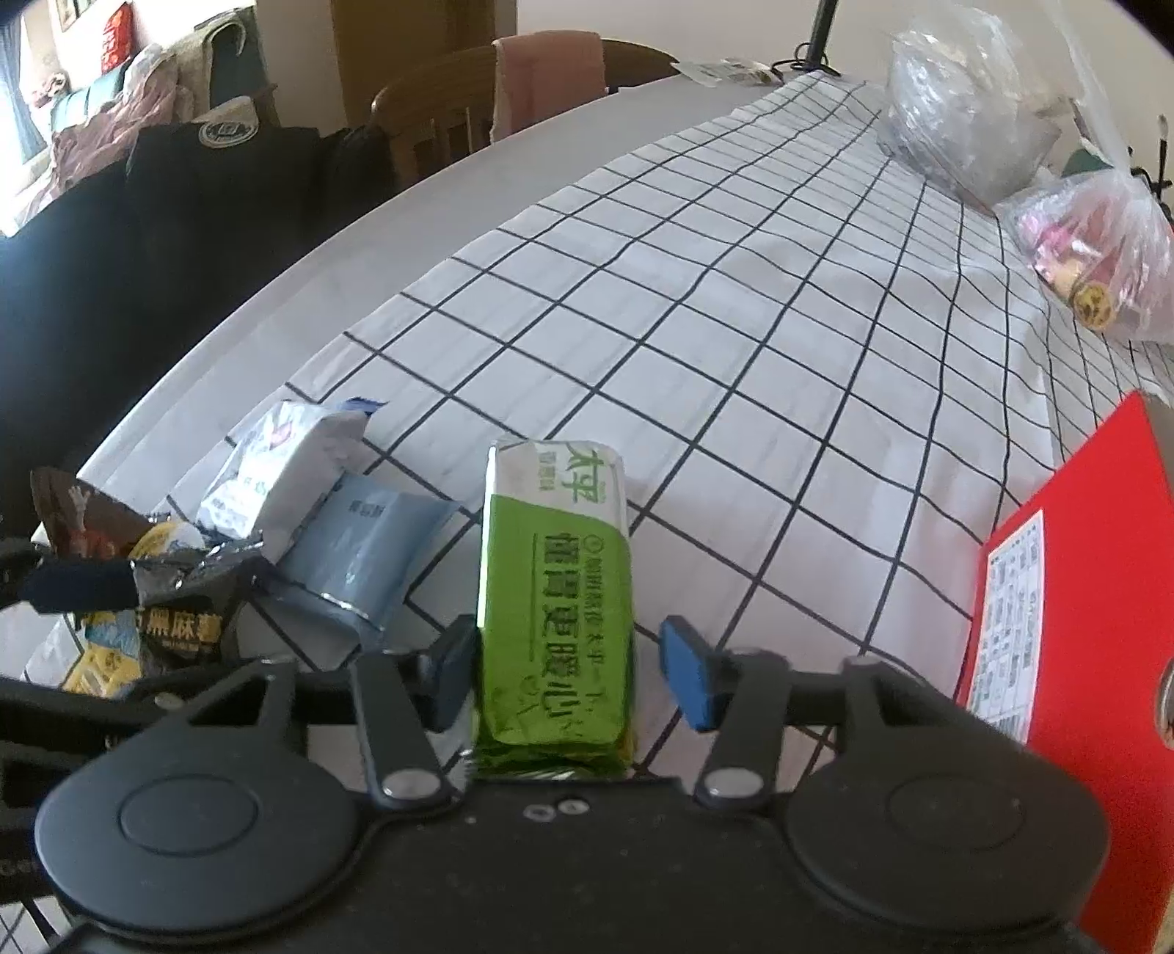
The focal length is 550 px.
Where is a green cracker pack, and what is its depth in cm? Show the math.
Position in the image: (556, 558)
Opposite edges: (478, 609), (632, 609)
Apparent size = 632 - 478 = 154 px
Actual size ≈ 4.0 cm
Depth = focal length × actual size / apparent size = 550 × 4.0 / 154 = 14.3 cm
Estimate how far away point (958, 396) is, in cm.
23.9
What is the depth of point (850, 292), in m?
0.28
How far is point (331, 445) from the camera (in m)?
0.17
